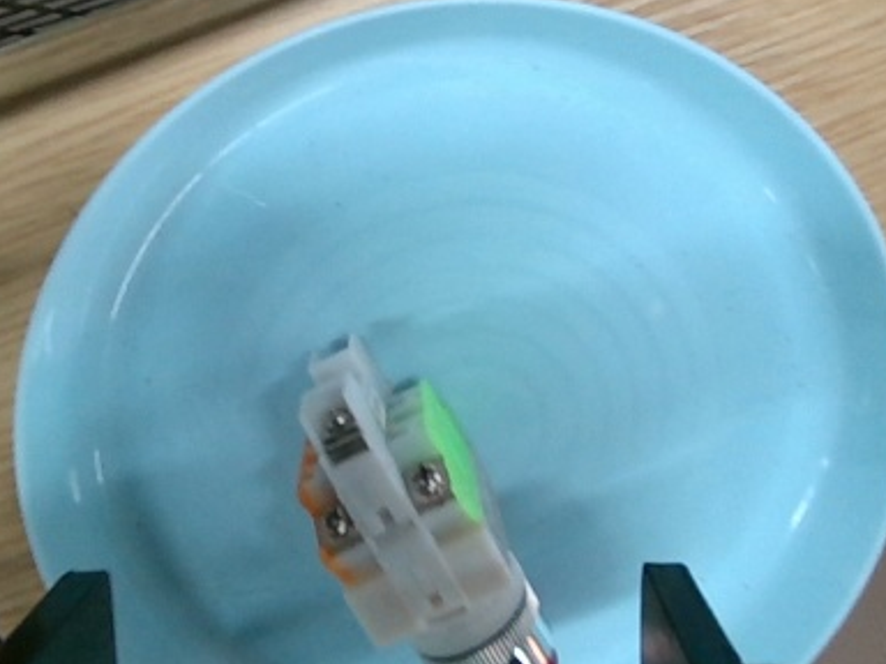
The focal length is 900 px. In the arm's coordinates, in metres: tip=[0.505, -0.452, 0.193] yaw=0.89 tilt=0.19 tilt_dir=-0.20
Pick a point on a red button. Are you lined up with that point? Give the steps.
Red button: at (409, 529)
Going straight down, the gripper lands at: (382, 580)
Gap right in the picture ~ 0.005 m
Gap up in the picture ~ 0.010 m
Picture right, in the arm's axes = (cos(yaw), sin(yaw)) = (cos(0.89), sin(0.89)) = (0.629, 0.777)
Picture up, in the arm's axes = (-sin(yaw), cos(yaw)) = (-0.777, 0.629)
Move = gap right * picture right + gap up * picture up = 0.005 * (0.629, 0.777) + 0.010 * (-0.777, 0.629) = (-0.005, 0.010) m
Target = tip + move = (0.505, -0.452) + (-0.005, 0.010) = (0.500, -0.442) m
Distance to move = sqrt((-0.005)**2 + 0.010**2) = 0.011 m
Lined up (within 0.02 m)? 0.011 < 0.02, so yes
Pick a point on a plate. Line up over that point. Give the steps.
Plate: at (614, 266)
Going straight down, the gripper lands at: (382, 580)
Gap right in the picture ~ 0.054 m
Gap up in the picture ~ 0.048 m
Picture right, in the arm's axes = (cos(yaw), sin(yaw)) = (cos(0.89), sin(0.89)) = (0.629, 0.777)
Picture up, in the arm's axes = (-sin(yaw), cos(yaw)) = (-0.777, 0.629)
Move = gap right * picture right + gap up * picture up = 0.054 * (0.629, 0.777) + 0.048 * (-0.777, 0.629) = (-0.003, 0.072) m
Target = tip + move = (0.505, -0.452) + (-0.003, 0.072) = (0.502, -0.380) m
Distance to move = sqrt((-0.003)**2 + 0.072**2) = 0.072 m
Lined up already (within 0.02 m)? 0.072 >= 0.02, so no
